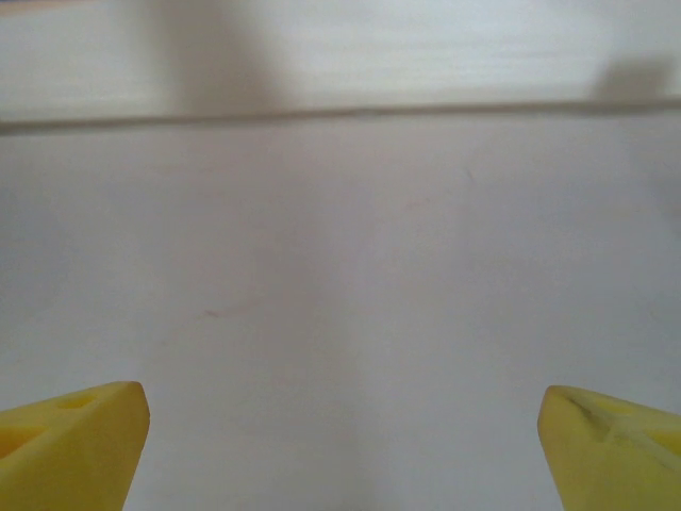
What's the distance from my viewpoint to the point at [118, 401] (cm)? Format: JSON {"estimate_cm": 8.4}
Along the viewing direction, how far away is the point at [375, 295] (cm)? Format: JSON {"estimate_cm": 31.4}
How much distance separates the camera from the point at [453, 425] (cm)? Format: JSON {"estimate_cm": 25.3}
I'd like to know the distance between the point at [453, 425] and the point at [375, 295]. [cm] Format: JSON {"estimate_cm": 10.4}
